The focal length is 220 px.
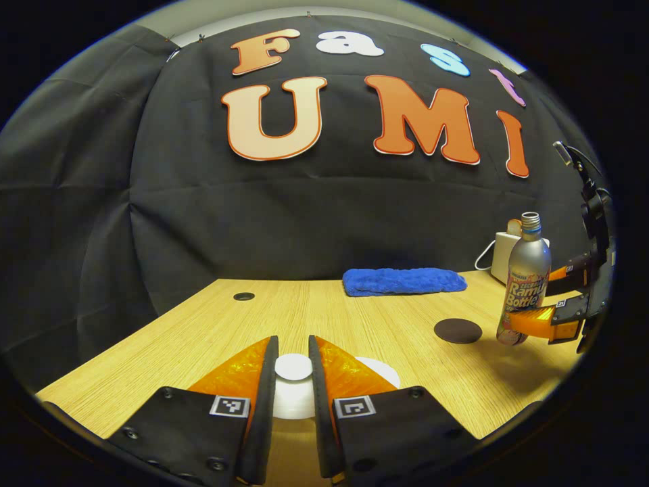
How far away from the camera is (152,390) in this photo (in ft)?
0.444

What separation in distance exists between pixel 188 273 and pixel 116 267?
0.246m

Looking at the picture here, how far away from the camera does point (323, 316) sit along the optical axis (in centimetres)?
43.2

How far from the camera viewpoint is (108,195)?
0.354 meters

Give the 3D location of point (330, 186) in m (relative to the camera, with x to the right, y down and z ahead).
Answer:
(0.021, -0.175, 0.567)

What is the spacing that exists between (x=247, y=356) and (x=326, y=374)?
0.048 meters

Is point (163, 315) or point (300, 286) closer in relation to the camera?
point (163, 315)

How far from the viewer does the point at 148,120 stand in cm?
42.2

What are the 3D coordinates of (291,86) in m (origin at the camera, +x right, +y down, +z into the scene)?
(-0.069, -0.530, 0.475)

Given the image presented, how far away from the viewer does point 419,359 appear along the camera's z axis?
0.841 ft

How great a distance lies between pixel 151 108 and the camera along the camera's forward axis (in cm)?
41.3

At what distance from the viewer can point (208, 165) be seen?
0.531m

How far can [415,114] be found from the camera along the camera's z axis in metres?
0.467

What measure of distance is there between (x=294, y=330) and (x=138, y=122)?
0.855m

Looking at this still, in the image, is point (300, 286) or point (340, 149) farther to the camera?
point (300, 286)

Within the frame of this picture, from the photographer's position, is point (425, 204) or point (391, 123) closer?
point (391, 123)

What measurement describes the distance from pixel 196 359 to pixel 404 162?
673 mm

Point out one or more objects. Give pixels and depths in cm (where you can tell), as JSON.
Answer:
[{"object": "blue towel", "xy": [403, 281], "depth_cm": 53.4}, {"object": "water bottle", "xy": [525, 277]}, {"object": "dark round coaster", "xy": [458, 331], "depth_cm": 31.1}, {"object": "tabletop", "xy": [234, 331], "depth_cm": 34.4}, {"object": "white teacup lid", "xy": [293, 368], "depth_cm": 9.9}]
